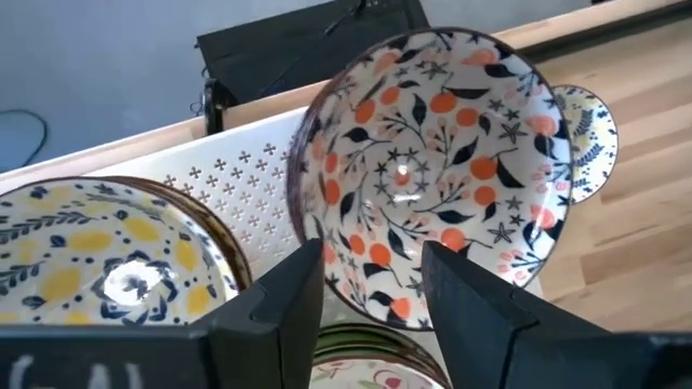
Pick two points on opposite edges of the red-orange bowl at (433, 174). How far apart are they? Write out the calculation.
Physical span ≈ 13.0 cm
Edge pixels: (297, 234), (562, 115)
Span in pixels = √((562 - 297)² + (234 - 115)²) = 290 px
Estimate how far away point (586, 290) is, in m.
0.426
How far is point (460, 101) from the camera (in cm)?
17.1
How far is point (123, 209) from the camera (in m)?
0.164
